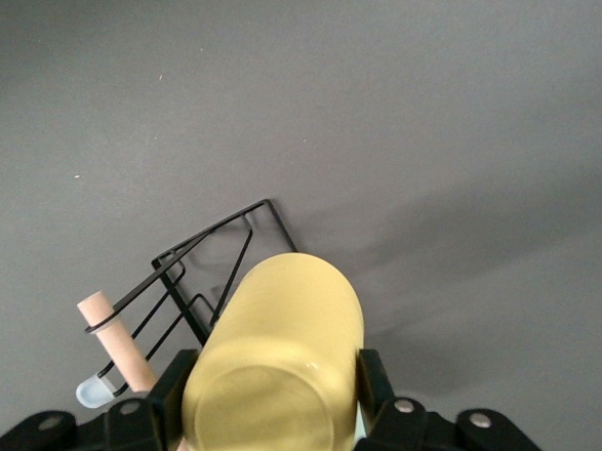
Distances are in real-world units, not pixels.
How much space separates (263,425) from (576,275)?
1.129 ft

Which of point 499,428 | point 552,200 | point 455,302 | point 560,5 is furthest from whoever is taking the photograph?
point 455,302

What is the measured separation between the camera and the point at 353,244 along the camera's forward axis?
1.194 ft

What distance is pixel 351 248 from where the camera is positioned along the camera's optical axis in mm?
365

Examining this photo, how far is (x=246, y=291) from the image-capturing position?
0.537ft

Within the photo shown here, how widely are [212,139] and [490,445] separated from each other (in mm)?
316

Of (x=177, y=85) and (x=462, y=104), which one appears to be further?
(x=177, y=85)

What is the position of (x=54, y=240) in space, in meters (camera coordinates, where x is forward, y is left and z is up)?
(0.396, 0.249, -0.015)

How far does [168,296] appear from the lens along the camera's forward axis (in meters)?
0.397

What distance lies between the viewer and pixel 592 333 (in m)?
0.361

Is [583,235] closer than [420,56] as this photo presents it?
No

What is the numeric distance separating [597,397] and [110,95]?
0.534 metres

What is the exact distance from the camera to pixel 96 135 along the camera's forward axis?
1.194 feet

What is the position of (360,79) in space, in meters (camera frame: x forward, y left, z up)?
(0.328, -0.049, 0.120)

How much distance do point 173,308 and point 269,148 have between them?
0.619ft

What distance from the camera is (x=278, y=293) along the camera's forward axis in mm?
153

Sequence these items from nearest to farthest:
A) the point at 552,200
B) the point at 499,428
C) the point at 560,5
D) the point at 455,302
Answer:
1. the point at 499,428
2. the point at 560,5
3. the point at 552,200
4. the point at 455,302

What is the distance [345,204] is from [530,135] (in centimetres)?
16.1

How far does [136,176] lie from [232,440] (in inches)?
12.00

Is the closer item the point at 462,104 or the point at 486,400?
the point at 462,104

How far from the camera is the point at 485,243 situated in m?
0.351

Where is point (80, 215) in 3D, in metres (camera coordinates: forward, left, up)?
(0.386, 0.217, 0.010)

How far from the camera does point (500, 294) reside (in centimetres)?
36.1
